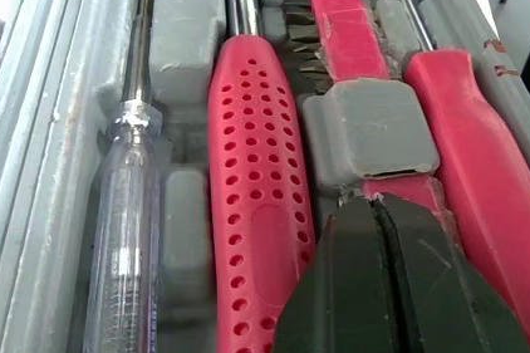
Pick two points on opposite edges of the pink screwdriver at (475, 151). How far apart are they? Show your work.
True size ~ 1.9 cm
Edges: (437, 170), (510, 134)
Size in the image = sqrt((510 - 437)**2 + (170 - 134)**2) = 81 px
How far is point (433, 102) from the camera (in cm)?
11.9
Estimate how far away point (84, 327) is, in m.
0.085
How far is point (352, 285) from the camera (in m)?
0.065
